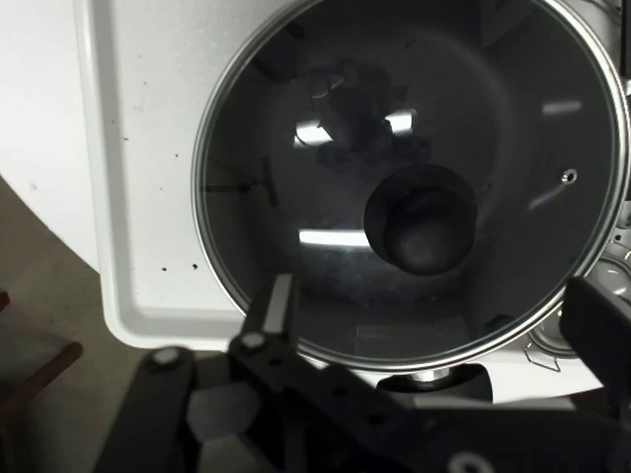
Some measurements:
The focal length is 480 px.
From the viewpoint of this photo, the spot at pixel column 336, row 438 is 0.085 m away.
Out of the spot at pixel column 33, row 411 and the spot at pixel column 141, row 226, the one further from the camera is the spot at pixel column 33, row 411.
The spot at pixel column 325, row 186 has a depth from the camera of 0.378 m.
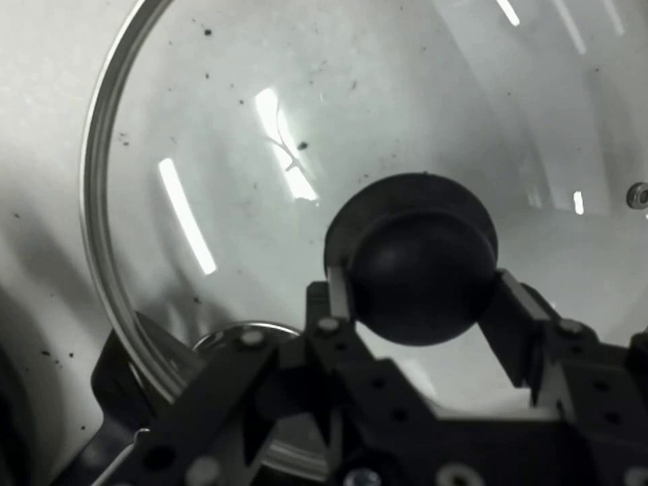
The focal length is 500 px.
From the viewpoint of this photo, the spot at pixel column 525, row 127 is 0.216 m away.
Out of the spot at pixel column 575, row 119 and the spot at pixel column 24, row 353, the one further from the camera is the spot at pixel column 24, row 353.
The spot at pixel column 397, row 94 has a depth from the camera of 0.218 m.
